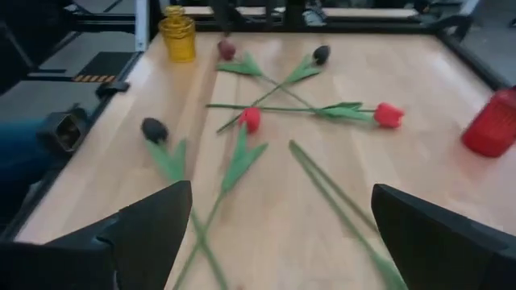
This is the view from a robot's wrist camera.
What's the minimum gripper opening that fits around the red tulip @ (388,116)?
The real width of the red tulip @ (388,116) is roughly 3.9 cm.
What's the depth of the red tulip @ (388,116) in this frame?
In this image, the depth of the red tulip @ (388,116) is roughly 41.4 cm.
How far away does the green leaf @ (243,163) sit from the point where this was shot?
The distance from the camera to the green leaf @ (243,163) is 36.0 cm.
